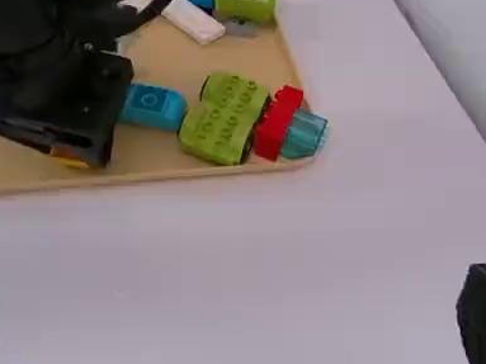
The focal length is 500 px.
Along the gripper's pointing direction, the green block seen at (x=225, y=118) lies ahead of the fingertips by 32cm.
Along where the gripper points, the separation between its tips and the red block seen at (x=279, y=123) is 31cm.
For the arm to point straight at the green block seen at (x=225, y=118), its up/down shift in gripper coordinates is 12cm down.
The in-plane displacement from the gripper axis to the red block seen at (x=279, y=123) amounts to 5cm to the right and 12cm down.
